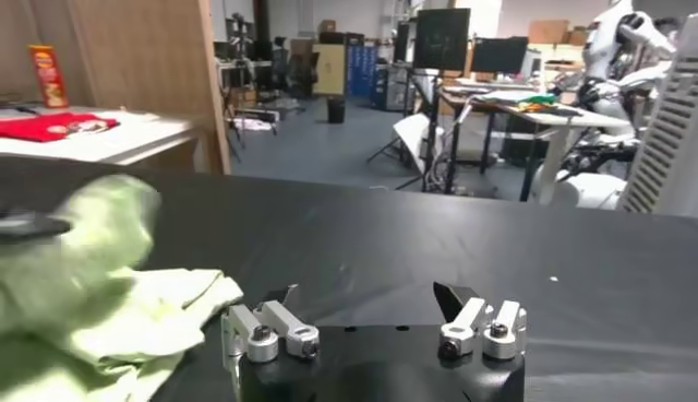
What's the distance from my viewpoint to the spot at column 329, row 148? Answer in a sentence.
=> Relative to the camera, the spot at column 329, row 148 sits at a depth of 4010 millimeters.
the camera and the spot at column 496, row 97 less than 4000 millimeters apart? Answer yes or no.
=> yes
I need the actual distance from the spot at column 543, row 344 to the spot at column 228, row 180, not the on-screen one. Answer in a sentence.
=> The Euclidean distance from the spot at column 543, row 344 to the spot at column 228, row 180 measures 558 millimeters.
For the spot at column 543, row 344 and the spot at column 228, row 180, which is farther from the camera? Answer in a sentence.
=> Of the spot at column 543, row 344 and the spot at column 228, row 180, the more remote from the camera is the spot at column 228, row 180.
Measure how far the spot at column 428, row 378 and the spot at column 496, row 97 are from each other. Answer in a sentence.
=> The direct distance between the spot at column 428, row 378 and the spot at column 496, row 97 works out to 1900 millimeters.
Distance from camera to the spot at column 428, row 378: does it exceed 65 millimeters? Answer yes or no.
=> yes
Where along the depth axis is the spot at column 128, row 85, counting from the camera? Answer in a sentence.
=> The camera sees the spot at column 128, row 85 at a depth of 1459 millimeters.
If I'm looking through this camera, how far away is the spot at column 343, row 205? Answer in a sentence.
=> The depth of the spot at column 343, row 205 is 575 millimeters.
